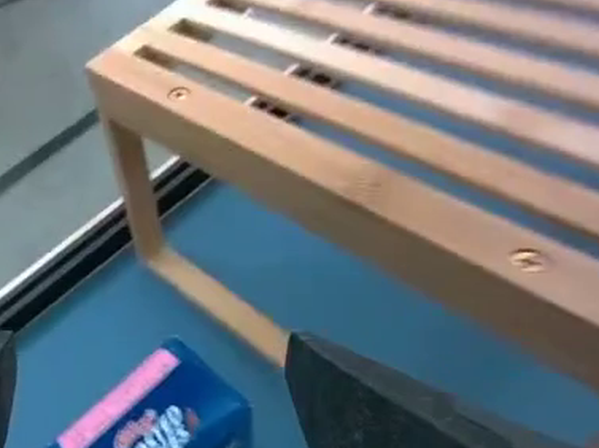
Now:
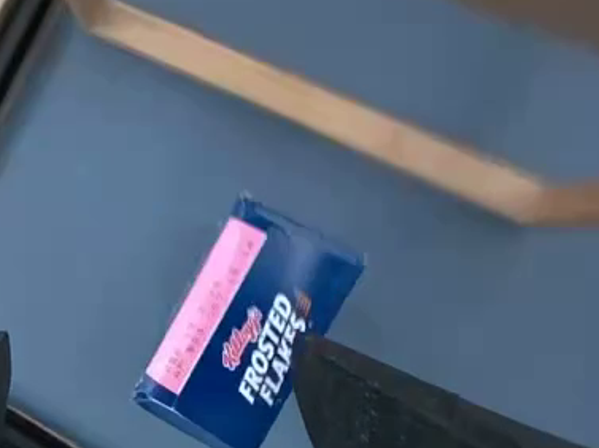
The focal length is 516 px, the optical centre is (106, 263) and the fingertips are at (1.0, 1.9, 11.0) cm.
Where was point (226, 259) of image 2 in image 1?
[145, 372]
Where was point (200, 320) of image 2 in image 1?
[111, 409]
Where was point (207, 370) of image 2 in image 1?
[100, 447]
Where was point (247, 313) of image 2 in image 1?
[144, 412]
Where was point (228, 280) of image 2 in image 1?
[141, 385]
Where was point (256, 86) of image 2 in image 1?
[240, 321]
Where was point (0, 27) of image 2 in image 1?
[80, 244]
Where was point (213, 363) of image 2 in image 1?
[107, 442]
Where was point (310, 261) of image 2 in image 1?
[206, 392]
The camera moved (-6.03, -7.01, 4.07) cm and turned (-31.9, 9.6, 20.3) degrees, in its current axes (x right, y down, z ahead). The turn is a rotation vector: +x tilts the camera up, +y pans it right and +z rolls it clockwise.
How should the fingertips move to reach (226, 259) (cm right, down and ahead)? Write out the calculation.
Match in image 1: (145, 372)
Lens distortion: small
With the camera's turn undone = (145, 372) rotated by (31.9, -9.6, -20.3) degrees = (41, 76)
Shift in x = 41 − 226 = -185 px
Pixels from centre = 41 − 106 = -65 px
Depth = (focal length × move right − pixels from centre × move ahead) ÷ shift = (516 × (-6.03) − (-65) × 4.07) ÷ (-185) = (-3111.48 − (-264.55)) ÷ (-185) = -2846.93 ÷ (-185) = 15.4 cm
Right of the camera = (x − centre x) × depth ÷ focal length = (226 − 106) × 15.4 ÷ 516 = 3.6 cm
Down from the camera = (y − centre y) × depth ÷ focal length = (259 − 263) × 15.4 ÷ 516 = -0.1 cm
Offset = (right, down, depth) − fingertips = (3.6, -0.1, 15.4) − (1.0, 1.9, 11.0) = (2.6, -2.0, 4.4) cm
Between the fingers? no
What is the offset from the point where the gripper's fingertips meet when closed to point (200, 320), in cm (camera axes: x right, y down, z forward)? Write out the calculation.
Match in image 1: (111, 409)
Lens distortion: small
With the camera's turn undone = (111, 409) rotated by (31.9, -9.6, -20.3) degrees = (22, 125)
Shift in y = 125 − 320 = -195 px
Pixels from centre = 125 − 263 = -138 px
Depth = (focal length × move down − pixels from centre × move ahead) ÷ shift = (516 × (-7.01) − (-138) × 4.07) ÷ (-195) = (-3617.16 − (-561.66)) ÷ (-195) = -3055.5 ÷ (-195) = 15.7 cm
Right of the camera = (x − centre x) × depth ÷ focal length = (200 − 106) × 15.7 ÷ 516 = 2.9 cm
Down from the camera = (y − centre y) × depth ÷ focal length = (320 − 263) × 15.7 ÷ 516 = 1.7 cm
Offset = (right, down, depth) − fingertips = (2.9, 1.7, 15.7) − (1.0, 1.9, 11.0) = (1.9, -0.2, 4.7) cm
Between the fingers? no
